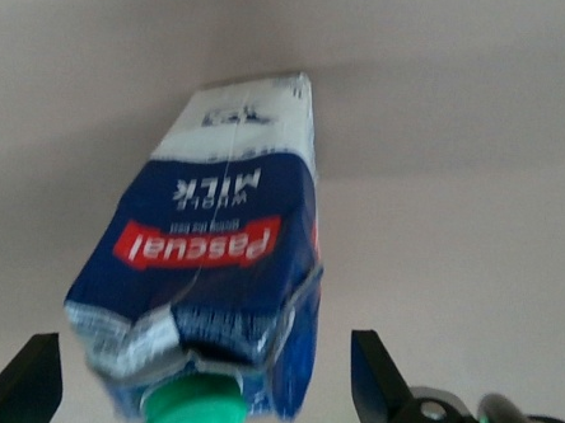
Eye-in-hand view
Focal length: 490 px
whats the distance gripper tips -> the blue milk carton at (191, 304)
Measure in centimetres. I'd put it at 3 centimetres.
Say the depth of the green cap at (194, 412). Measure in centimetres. It's 14 centimetres away.
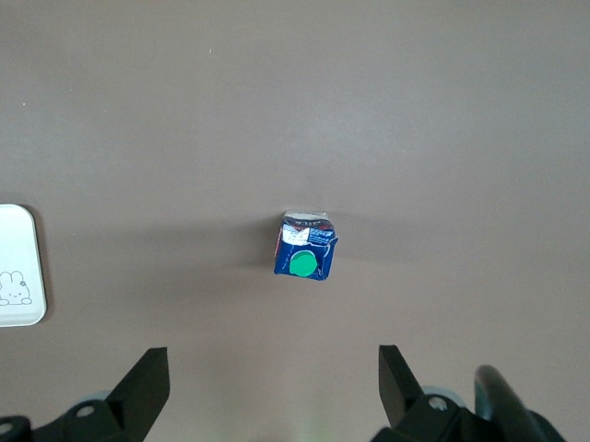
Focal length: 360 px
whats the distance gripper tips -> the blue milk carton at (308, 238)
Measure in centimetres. I'd put it at 27 centimetres.
